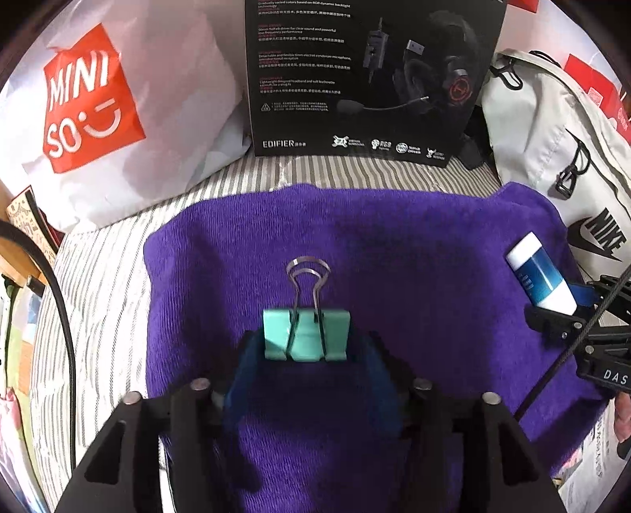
Q1. how far is it the spot at pixel (289,301) to the spot at pixel (367,335)
Give it in centimeters.
A1. 5.0 cm.

Q2. Is the spot at pixel (448,132) more distant from the camera than 38 cm? Yes or no?
A2. No.

Q3. Guess how far the spot at pixel (288,149) is from the lens. Give it in centimeters.
A3. 21.6 cm.

Q4. please estimate depth for the spot at pixel (351,92)
Give it in centimeters.
A4. 16.9 cm.

Q5. Determine whether the spot at pixel (241,225) is positioned farther from the camera than the spot at pixel (367,335). Yes or no?
A5. Yes.

Q6. Find the real distance, not the image one, between the spot at pixel (288,149) and the spot at pixel (241,225). Give it in centimeters.
A6. 11.8 cm.

Q7. Compute the norm of the vector from the spot at pixel (448,132) to the spot at pixel (351,92). Give it in centimeters.
A7. 11.0 cm.

